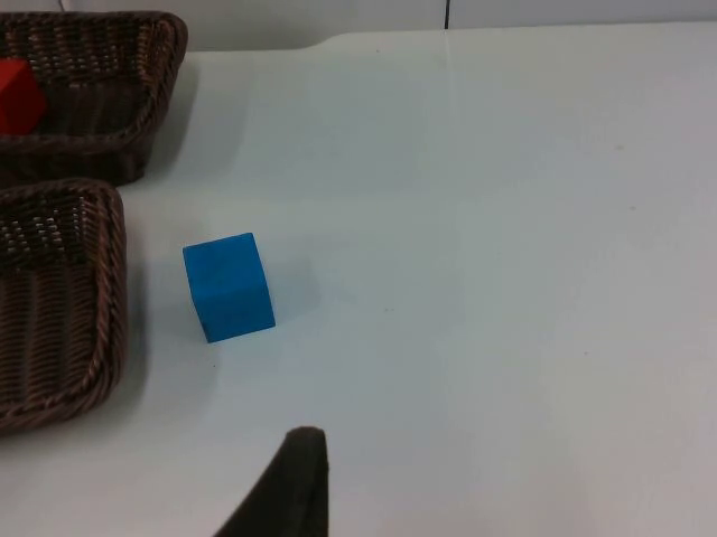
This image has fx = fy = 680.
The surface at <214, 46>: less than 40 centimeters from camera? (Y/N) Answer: N
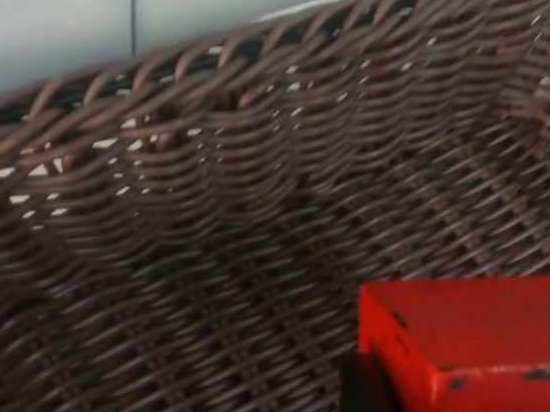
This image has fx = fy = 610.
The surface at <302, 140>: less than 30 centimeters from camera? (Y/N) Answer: Y
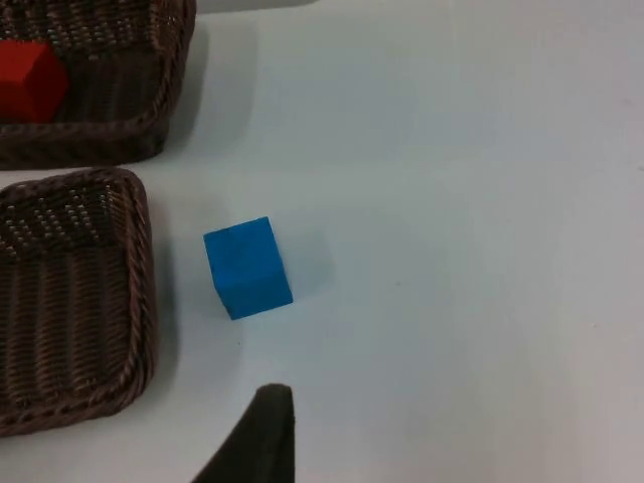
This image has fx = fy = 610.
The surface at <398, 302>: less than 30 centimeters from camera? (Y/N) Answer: N
